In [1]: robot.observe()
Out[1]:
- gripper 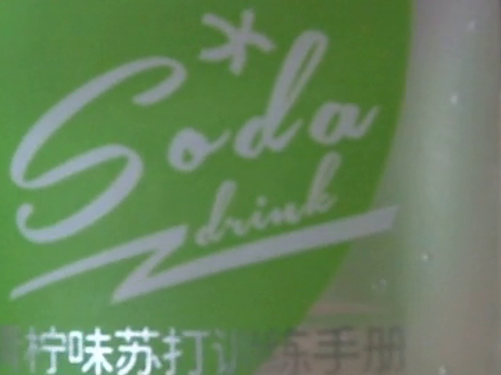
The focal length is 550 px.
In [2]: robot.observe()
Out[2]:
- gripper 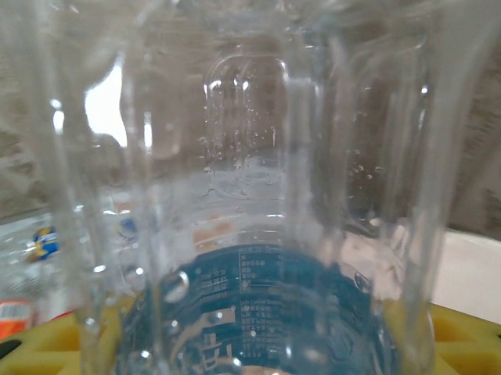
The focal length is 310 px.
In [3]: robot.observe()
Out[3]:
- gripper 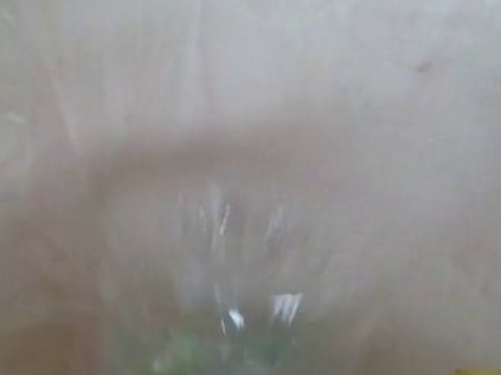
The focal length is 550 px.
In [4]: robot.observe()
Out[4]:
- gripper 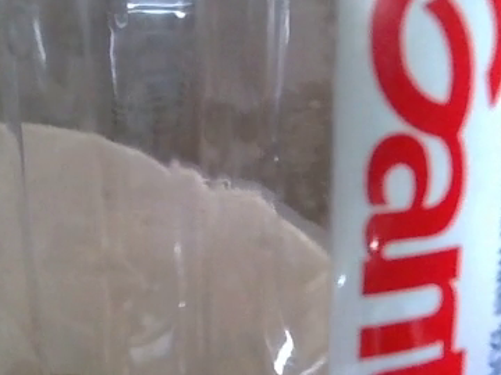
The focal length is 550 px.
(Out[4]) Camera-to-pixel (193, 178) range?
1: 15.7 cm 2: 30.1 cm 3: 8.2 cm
1
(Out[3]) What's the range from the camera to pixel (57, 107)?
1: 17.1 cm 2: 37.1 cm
1
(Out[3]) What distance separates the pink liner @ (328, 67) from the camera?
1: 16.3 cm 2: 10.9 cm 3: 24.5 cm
1
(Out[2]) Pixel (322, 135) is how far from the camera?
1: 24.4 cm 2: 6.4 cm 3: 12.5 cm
1
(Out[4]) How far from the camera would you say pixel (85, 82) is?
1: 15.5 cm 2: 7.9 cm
1
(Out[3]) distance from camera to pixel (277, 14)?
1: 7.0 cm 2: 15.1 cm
2
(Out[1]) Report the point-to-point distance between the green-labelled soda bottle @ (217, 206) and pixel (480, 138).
2.9 cm
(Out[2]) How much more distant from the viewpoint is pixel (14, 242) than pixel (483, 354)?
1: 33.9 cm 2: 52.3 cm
2
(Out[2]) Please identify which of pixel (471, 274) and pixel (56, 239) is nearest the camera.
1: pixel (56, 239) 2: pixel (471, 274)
2
